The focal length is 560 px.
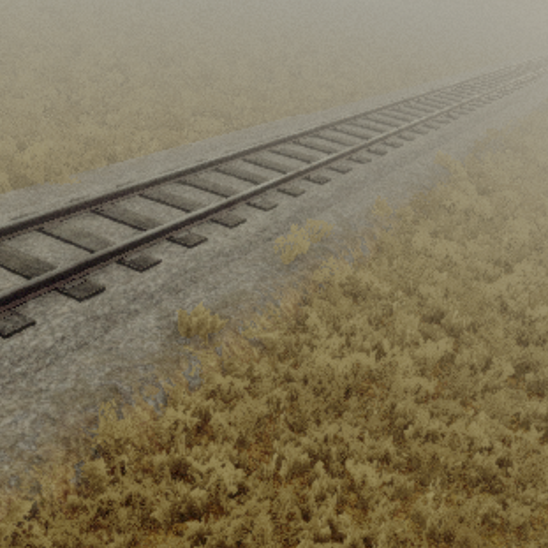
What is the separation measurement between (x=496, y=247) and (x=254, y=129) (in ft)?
26.0

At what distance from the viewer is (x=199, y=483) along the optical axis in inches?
219

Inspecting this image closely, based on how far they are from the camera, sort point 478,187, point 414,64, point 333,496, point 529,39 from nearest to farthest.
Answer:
point 333,496
point 478,187
point 414,64
point 529,39

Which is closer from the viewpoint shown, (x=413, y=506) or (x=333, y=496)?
(x=333, y=496)

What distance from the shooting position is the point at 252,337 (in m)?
7.86

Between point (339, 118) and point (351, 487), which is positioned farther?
point (339, 118)

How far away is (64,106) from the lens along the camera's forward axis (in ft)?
57.5

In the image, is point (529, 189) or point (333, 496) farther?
point (529, 189)

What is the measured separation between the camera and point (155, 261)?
871 centimetres

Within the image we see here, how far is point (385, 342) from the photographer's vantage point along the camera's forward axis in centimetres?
751

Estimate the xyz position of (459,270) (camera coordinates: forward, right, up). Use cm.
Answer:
(1023, 343, 5)

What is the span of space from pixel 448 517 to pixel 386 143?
40.4 feet

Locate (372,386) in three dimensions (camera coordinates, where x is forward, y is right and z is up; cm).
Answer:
(756, 138, -157)

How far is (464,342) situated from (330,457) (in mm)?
3504

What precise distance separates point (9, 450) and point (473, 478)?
478 centimetres

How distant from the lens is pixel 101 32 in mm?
26562

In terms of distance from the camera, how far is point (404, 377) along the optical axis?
7064mm

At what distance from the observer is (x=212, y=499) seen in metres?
5.54

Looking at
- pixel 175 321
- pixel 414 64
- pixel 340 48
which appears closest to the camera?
pixel 175 321

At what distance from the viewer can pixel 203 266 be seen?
8979 millimetres

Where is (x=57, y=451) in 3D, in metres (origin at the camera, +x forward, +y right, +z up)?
(5.62, -2.09, -1.77)

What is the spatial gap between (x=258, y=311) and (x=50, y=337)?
8.91ft

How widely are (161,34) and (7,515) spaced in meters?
27.4
